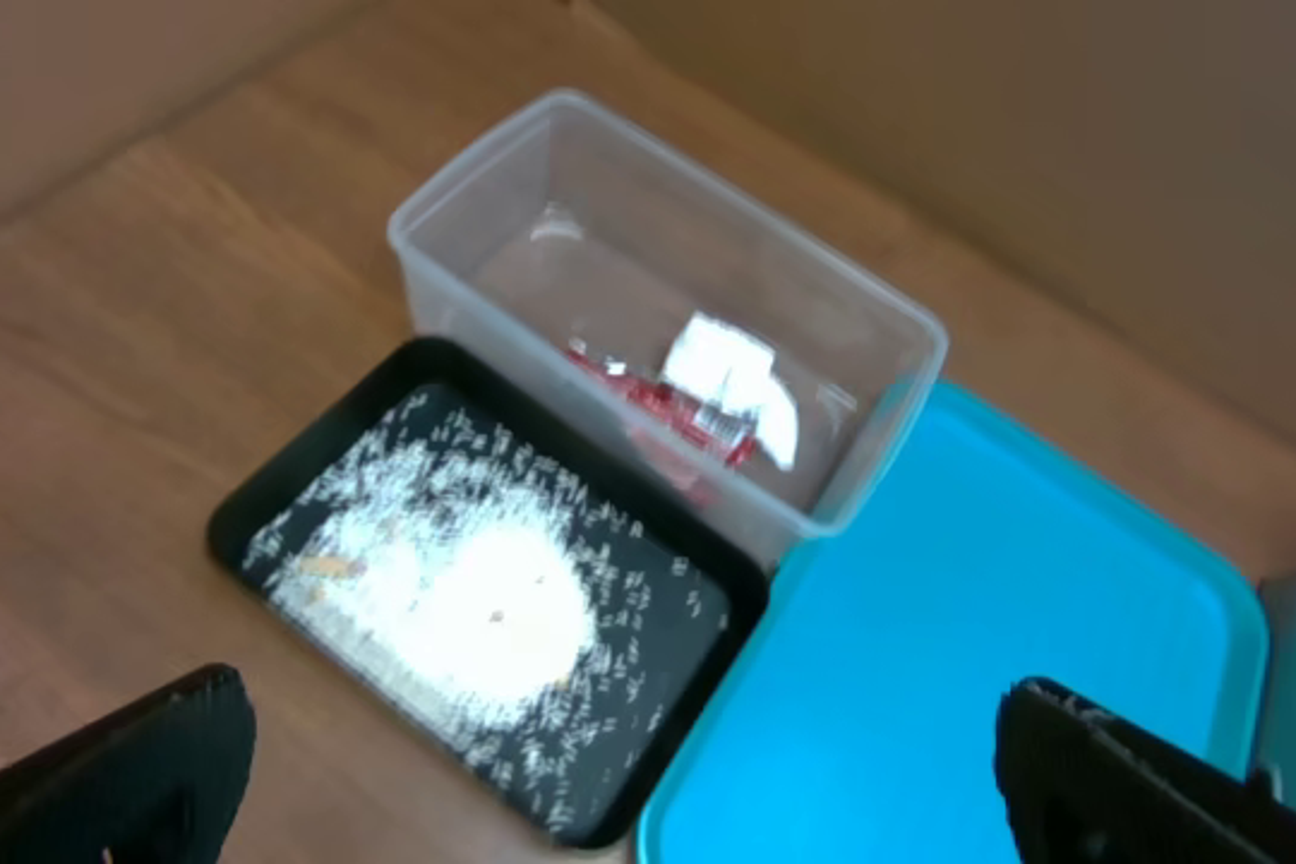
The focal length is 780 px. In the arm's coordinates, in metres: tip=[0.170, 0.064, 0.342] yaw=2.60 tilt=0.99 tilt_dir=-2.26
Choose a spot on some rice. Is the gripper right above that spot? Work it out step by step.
Rice: at (471, 589)
Spot straight below the gripper: (471, 835)
Gap right in the picture ≈ -0.014 m
Gap up in the picture ≈ 0.129 m
Picture right, in the arm's axes = (cos(yaw), sin(yaw)) = (cos(2.60), sin(2.60)) = (-0.857, 0.516)
Picture up, in the arm's axes = (-sin(yaw), cos(yaw)) = (-0.516, -0.857)
Move = gap right × picture right + gap up × picture up = -0.014 × (-0.857, 0.516) + 0.129 × (-0.516, -0.857) = (-0.055, -0.118) m
Target = tip + move = (0.170, 0.064) + (-0.055, -0.118) = (0.115, -0.054) m
Distance to move = √((-0.055)² + (-0.118)²) = 0.130 m
Lined up (within 0.02 m)? 0.130 ≥ 0.02, so no
